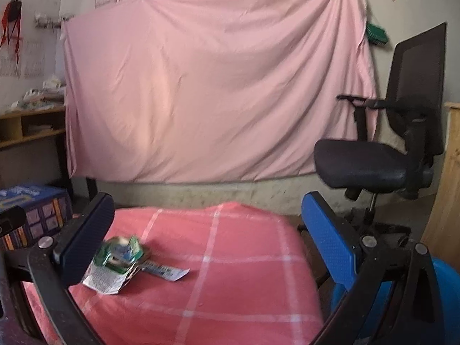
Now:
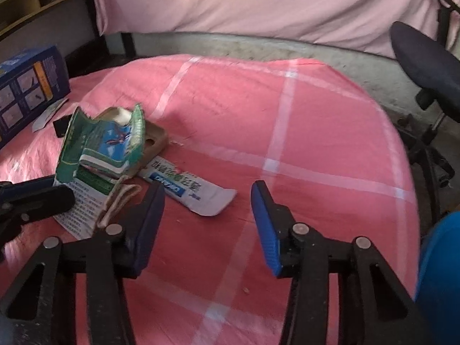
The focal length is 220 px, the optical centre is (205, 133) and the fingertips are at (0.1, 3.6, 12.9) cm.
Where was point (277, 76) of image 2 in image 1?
[208, 217]
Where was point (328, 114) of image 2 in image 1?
[238, 231]
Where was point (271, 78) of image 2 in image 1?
[205, 218]
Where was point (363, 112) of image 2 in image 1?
[263, 226]
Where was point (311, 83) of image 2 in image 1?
[228, 216]
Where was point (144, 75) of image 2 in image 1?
[130, 219]
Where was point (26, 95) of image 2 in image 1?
[47, 220]
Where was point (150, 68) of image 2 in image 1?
[133, 215]
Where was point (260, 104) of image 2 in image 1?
[199, 232]
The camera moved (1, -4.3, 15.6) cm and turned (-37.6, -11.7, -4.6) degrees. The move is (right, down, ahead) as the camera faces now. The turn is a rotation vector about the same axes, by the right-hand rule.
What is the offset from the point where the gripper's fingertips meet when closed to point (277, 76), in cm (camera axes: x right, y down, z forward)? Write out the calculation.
In image 1: (208, 217)
Lens distortion: too large to triangulate
Depth ≈ 19.4 cm
Right of the camera ≈ 6.8 cm
Down from the camera ≈ -5.3 cm
From the fingertips = (right, down, depth) - fingertips = (6.8, -5.3, 19.4) - (0.1, 3.6, 12.9) = (6.7, -8.9, 6.5) cm
Is that point where the fingertips would close? no
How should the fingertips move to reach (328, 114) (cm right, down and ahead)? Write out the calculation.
In image 1: (238, 231)
Lens distortion: too large to triangulate
Depth ≈ 16.2 cm
Right of the camera ≈ 10.2 cm
Down from the camera ≈ -1.6 cm
From the fingertips = (right, down, depth) - fingertips = (10.2, -1.6, 16.2) - (0.1, 3.6, 12.9) = (10.1, -5.2, 3.3) cm
Is that point where the fingertips would close? no
